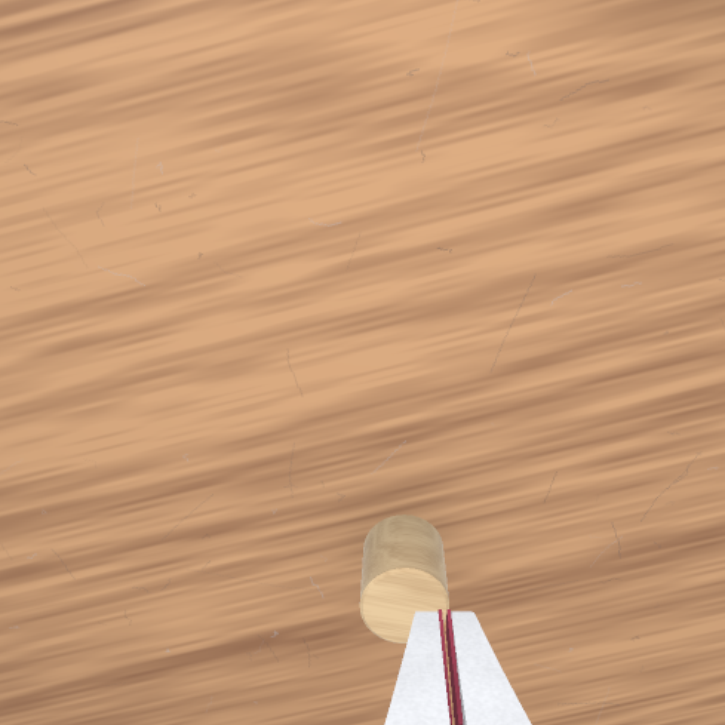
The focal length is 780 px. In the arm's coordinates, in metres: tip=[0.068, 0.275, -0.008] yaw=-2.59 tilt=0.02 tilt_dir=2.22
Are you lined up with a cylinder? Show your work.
Cylinder: at (402, 575)
Spot straight below the gripper: (426, 433)
Gap right in the image ≈ -0.006 m
Gap up in the image ≈ -0.025 m
Image right, in the arm's axes = (cos(yaw), sin(yaw)) = (cos(-2.59), sin(-2.59)) = (-0.852, -0.524)
Image up, in the arm's axes = (-sin(yaw), cos(yaw)) = (0.524, -0.852)
Move = gap right × image right + gap up × image up = -0.006 × (-0.852, -0.524) + (-0.025) × (0.524, -0.852) = (-0.008, 0.024) m
New position = tip + move = (0.068, 0.275) + (-0.008, 0.024) = (0.060, 0.299) m
Length of the move = √((-0.008)² + 0.024²) = 0.025 m
Lined up (within 0.02 m)? 0.025 ≥ 0.02, so no
